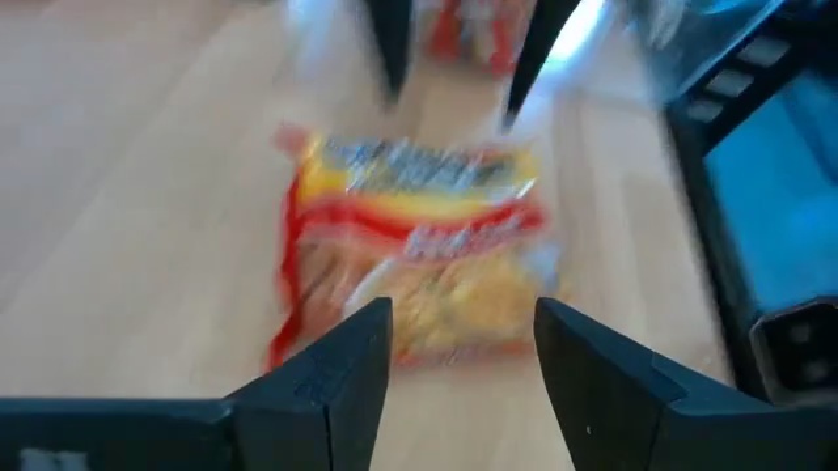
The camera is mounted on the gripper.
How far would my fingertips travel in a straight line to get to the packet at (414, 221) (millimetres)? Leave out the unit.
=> 80
